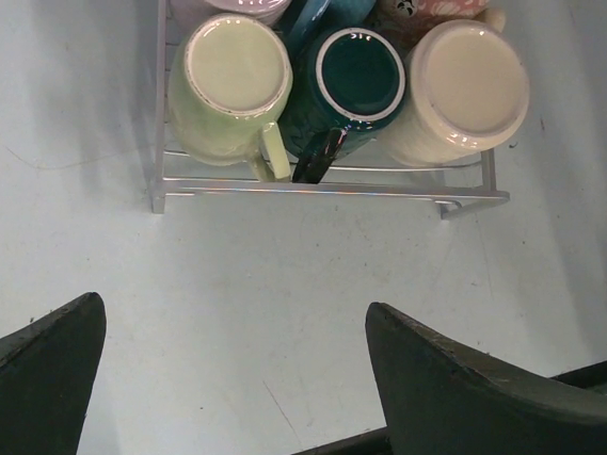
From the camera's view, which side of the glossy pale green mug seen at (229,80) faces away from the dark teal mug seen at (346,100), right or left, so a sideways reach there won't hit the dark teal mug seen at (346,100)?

left

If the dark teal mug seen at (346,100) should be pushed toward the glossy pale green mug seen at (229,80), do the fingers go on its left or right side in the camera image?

right

